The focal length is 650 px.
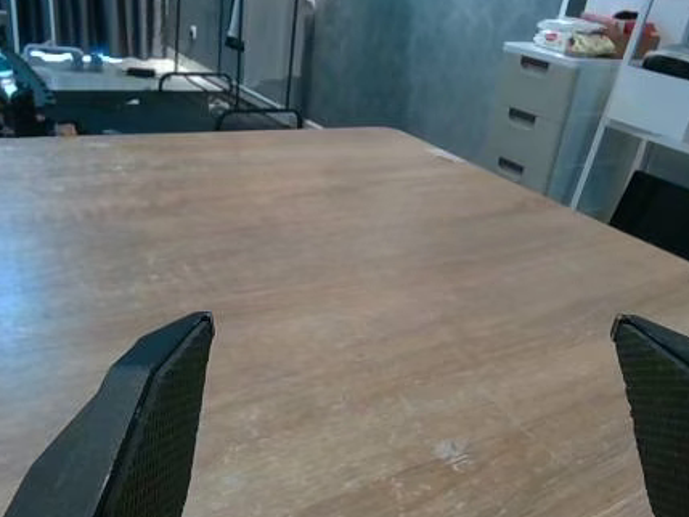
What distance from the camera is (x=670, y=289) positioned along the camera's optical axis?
534 millimetres

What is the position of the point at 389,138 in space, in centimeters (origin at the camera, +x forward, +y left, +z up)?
(88.8, -6.1, 16.4)

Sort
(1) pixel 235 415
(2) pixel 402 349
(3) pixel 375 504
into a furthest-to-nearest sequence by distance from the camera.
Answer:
(2) pixel 402 349 > (1) pixel 235 415 > (3) pixel 375 504

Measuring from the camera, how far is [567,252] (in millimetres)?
581

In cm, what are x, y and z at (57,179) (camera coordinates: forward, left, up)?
(58.3, 26.1, 7.2)

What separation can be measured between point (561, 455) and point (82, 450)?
0.29 m

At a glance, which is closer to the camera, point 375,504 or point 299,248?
point 375,504

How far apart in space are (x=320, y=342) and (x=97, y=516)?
32.6 centimetres

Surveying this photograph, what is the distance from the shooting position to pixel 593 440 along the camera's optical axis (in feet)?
1.10

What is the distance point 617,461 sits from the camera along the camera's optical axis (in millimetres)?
324

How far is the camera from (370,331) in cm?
41.0

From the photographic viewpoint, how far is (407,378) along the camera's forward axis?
36.9cm

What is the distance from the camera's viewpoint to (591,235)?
2.084 ft

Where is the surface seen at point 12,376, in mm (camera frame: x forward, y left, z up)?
(321, 166, -59)

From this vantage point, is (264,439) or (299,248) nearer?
(264,439)

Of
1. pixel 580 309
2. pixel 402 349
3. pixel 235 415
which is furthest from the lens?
pixel 580 309

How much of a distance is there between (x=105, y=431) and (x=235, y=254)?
1.364 ft

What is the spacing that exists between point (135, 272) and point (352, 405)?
0.19 metres

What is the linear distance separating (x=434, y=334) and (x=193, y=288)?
16.2 centimetres

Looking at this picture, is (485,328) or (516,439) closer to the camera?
(516,439)

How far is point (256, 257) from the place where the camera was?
489 mm

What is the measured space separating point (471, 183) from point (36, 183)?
0.46 metres

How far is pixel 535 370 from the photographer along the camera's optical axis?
394 mm
